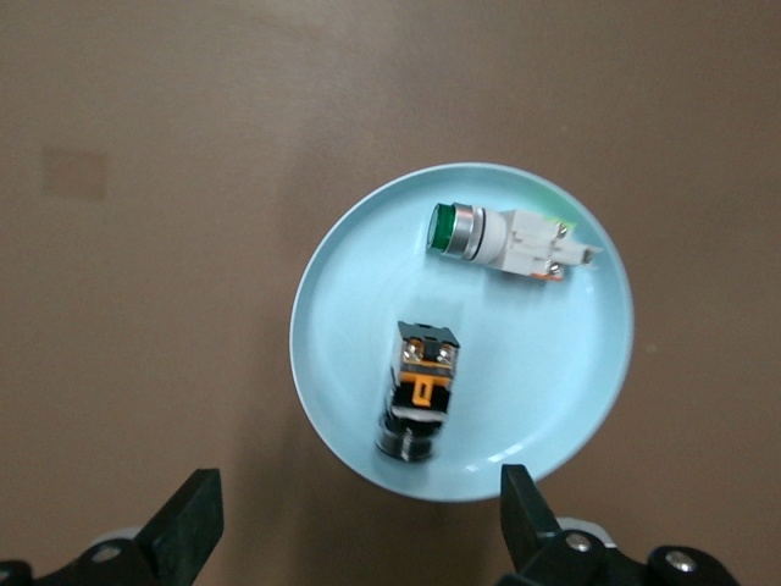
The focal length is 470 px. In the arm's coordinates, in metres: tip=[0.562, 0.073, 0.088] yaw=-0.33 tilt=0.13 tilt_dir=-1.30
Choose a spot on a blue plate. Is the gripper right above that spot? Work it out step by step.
Blue plate: pixel (546, 347)
Going straight down, the gripper lands at: (362, 376)
Offset right in the picture ≈ 0.105 m
Offset up in the picture ≈ 0.012 m
Picture right, in the arm's axes = (cos(yaw), sin(yaw)) = (cos(-0.33), sin(-0.33)) = (0.946, -0.324)
Picture up, in the arm's axes = (-sin(yaw), cos(yaw)) = (0.324, 0.946)
Move = offset right × picture right + offset up × picture up = 0.105 × (0.946, -0.324) + 0.012 × (0.324, 0.946) = (0.103, -0.023) m
New position = tip + move = (0.562, 0.073) + (0.103, -0.023) = (0.665, 0.050) m
Length of the move = √(0.103² + (-0.023)²) = 0.106 m
Lined up (within 0.02 m)? 0.106 ≥ 0.02, so no
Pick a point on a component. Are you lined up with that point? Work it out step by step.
Component: pixel (516, 241)
Going straight down, the gripper lands at: (362, 376)
Offset right in the picture ≈ 0.075 m
Offset up in the picture ≈ 0.074 m
Picture right, in the arm's axes = (cos(yaw), sin(yaw)) = (cos(-0.33), sin(-0.33)) = (0.946, -0.324)
Picture up, in the arm's axes = (-sin(yaw), cos(yaw)) = (0.324, 0.946)
Move = offset right × picture right + offset up × picture up = 0.075 × (0.946, -0.324) + 0.074 × (0.324, 0.946) = (0.095, 0.046) m
New position = tip + move = (0.562, 0.073) + (0.095, 0.046) = (0.657, 0.119) m
Length of the move = √(0.095² + 0.046²) = 0.106 m
Lined up (within 0.02 m)? 0.106 ≥ 0.02, so no
